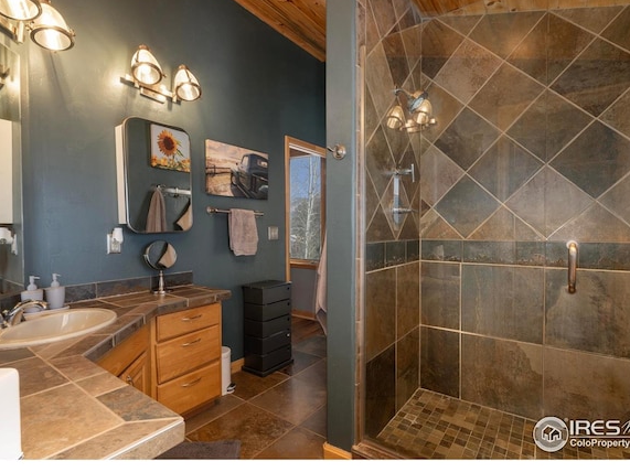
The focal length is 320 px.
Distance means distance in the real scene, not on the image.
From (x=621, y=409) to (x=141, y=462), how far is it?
2.21 m

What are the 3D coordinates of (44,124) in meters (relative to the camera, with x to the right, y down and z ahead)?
(-1.35, -0.56, 1.62)

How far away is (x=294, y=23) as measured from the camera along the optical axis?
2859 mm

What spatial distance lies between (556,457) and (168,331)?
6.63 feet

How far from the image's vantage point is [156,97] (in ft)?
6.82

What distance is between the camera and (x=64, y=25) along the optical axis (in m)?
1.41

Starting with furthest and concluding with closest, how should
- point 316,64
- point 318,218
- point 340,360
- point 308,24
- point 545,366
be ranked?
point 318,218 → point 316,64 → point 308,24 → point 545,366 → point 340,360

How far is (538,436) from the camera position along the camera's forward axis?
1.72m

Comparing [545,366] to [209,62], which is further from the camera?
[209,62]

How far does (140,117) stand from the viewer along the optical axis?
6.56 ft

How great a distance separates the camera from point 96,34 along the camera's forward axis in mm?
1808

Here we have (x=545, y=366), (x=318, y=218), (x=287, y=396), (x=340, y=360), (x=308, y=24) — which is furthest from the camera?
(x=318, y=218)

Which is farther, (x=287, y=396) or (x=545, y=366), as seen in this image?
(x=287, y=396)

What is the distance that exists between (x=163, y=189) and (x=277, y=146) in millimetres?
1225

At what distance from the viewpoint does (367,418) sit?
61.8 inches

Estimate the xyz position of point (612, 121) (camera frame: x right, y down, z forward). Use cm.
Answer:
(152, -58, 165)

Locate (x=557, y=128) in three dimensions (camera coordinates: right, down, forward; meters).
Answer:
(1.33, -0.59, 1.77)

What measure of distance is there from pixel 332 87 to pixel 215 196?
1.34m

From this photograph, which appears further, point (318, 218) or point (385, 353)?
point (318, 218)

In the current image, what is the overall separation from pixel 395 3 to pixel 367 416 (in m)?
2.21

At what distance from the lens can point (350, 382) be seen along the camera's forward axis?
150cm

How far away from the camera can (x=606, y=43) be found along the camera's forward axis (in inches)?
65.7

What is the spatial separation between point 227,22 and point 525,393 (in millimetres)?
3278
